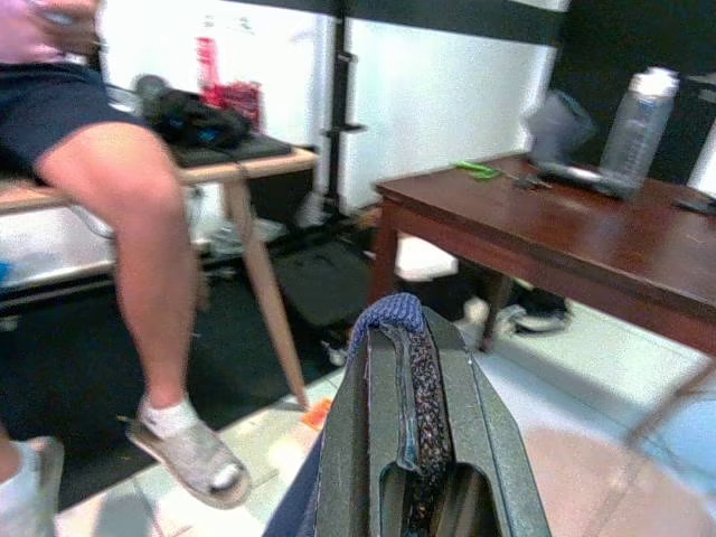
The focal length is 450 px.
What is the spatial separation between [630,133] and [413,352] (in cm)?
107.8

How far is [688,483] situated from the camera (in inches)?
42.29

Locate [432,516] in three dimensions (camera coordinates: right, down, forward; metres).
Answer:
(0.011, 0.038, 0.068)

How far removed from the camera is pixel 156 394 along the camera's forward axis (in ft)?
2.48

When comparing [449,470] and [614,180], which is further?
[614,180]

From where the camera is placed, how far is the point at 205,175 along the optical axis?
749mm

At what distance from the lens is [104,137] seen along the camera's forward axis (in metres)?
0.61

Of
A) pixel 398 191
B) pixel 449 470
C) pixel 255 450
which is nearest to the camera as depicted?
pixel 449 470

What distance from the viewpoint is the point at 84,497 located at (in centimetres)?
91.5

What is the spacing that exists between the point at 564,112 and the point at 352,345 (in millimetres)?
1092

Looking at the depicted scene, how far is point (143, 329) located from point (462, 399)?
70.1 cm

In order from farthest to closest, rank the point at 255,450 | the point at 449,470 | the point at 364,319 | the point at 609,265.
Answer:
the point at 255,450, the point at 609,265, the point at 364,319, the point at 449,470

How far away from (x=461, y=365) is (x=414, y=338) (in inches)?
0.41

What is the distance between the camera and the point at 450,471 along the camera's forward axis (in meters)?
0.07

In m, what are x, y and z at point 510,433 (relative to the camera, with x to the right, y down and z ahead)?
(0.024, 0.027, 0.073)

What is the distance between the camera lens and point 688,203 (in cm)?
86.7

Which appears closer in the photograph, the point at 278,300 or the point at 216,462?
the point at 216,462

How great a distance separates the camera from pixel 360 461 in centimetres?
6.7

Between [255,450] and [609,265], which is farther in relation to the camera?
[255,450]

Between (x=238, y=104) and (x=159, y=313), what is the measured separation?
1.600 ft

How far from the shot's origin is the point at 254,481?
0.99m

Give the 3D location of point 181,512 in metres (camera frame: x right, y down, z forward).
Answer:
(-0.351, 0.501, 0.903)

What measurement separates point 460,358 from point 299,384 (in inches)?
44.81
